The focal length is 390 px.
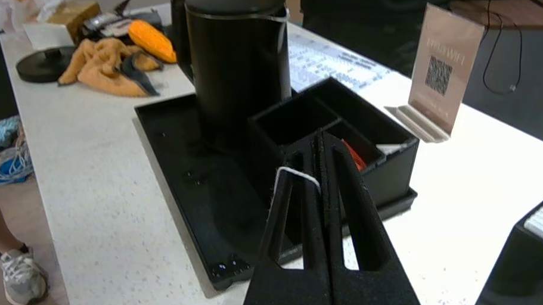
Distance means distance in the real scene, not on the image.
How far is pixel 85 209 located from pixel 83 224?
2.4cm

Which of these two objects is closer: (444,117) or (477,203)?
(477,203)

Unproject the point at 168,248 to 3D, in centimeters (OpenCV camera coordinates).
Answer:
(-10.7, 10.0, 40.1)

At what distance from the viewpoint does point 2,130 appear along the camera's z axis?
2.194 meters

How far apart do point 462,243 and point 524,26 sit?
34.65 inches

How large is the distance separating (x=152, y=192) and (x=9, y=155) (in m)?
2.031

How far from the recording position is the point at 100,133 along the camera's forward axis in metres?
0.597

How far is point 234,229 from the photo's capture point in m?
0.409

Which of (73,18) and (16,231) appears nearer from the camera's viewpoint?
(73,18)

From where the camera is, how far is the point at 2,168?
2016 mm

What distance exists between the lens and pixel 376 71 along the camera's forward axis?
0.706 metres

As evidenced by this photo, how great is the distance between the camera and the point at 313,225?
90 mm

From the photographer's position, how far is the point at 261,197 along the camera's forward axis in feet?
1.472

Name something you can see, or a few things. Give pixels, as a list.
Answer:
- white string (297, 173)

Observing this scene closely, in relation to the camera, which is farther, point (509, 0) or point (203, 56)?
point (509, 0)

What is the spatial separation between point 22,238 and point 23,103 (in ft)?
4.121

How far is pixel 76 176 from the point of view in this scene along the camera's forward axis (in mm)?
513

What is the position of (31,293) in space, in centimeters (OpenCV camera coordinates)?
(-86.3, 51.1, 139.3)
